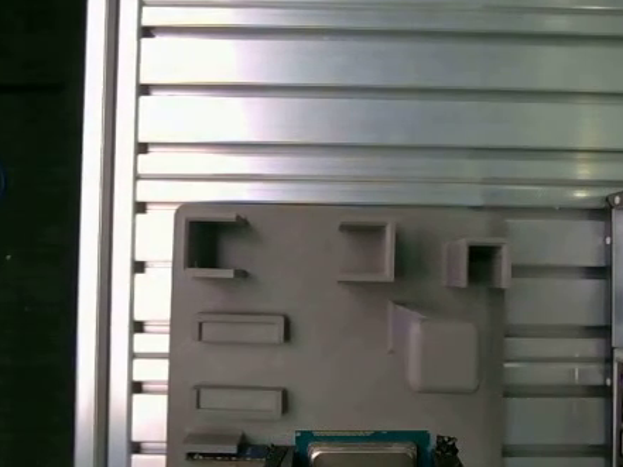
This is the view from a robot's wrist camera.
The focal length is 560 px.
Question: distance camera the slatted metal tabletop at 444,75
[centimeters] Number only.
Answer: 37.9

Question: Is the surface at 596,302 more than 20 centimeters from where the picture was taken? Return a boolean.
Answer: True

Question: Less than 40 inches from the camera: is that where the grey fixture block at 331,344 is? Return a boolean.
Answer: True

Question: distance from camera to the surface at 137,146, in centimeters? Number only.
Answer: 38.1

